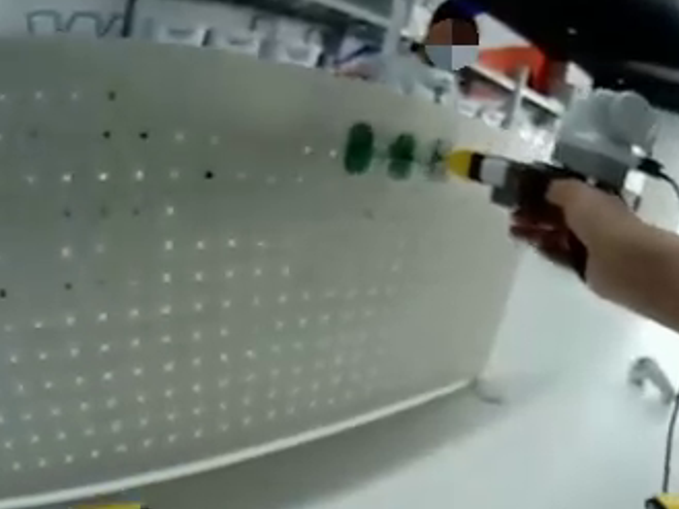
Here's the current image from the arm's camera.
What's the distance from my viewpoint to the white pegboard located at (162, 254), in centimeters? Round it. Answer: 30
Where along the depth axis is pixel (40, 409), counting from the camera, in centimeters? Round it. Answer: 27
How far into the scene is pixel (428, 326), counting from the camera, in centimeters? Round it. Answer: 52
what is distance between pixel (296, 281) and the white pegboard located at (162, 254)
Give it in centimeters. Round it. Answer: 12
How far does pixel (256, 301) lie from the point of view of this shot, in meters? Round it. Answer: 0.37
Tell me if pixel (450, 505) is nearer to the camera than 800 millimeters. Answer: Yep.
